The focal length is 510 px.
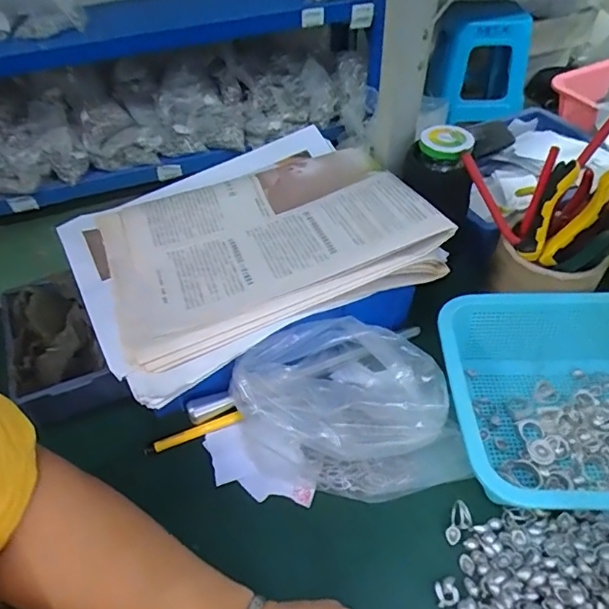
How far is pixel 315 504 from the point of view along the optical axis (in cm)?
41.3

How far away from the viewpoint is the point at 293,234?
1.523 ft

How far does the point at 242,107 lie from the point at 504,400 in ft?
6.005

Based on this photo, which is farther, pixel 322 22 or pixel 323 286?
pixel 322 22

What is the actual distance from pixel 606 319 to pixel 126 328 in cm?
43.1

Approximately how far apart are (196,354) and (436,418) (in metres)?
0.193

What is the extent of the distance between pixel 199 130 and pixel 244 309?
2.089m

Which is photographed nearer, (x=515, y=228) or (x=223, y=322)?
(x=223, y=322)

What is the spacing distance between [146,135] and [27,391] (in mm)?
2308

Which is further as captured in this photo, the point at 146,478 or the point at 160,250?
the point at 160,250

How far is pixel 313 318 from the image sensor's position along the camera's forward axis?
43.8 cm

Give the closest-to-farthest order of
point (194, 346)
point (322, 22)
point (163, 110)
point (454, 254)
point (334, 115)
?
point (194, 346)
point (454, 254)
point (322, 22)
point (334, 115)
point (163, 110)

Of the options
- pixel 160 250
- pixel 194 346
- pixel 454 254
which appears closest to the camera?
pixel 194 346

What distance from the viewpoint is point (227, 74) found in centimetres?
221.1

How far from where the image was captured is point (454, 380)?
1.352 feet

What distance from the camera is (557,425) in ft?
1.465

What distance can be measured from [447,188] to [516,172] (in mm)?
173

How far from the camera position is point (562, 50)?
6.899ft

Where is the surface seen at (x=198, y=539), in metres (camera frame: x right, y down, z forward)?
(-0.083, 0.184, 0.399)

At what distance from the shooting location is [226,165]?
1.856 feet

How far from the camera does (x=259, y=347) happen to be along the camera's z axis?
1.419 feet

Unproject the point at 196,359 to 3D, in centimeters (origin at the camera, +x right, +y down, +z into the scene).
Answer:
(-8.4, 4.3, 39.2)

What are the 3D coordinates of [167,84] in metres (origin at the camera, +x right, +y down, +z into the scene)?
(-0.652, -1.049, 2.423)
